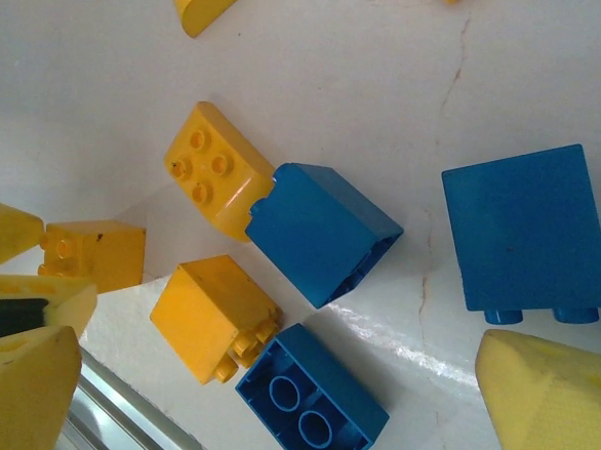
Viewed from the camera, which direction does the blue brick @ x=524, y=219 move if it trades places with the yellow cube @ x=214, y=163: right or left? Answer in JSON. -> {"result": "left"}
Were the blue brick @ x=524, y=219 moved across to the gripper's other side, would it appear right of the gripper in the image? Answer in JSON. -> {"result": "no"}
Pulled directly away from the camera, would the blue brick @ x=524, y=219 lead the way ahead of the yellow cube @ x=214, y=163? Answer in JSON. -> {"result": "no"}
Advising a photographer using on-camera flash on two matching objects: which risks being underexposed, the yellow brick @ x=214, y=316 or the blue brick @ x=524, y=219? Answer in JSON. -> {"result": "the yellow brick"}
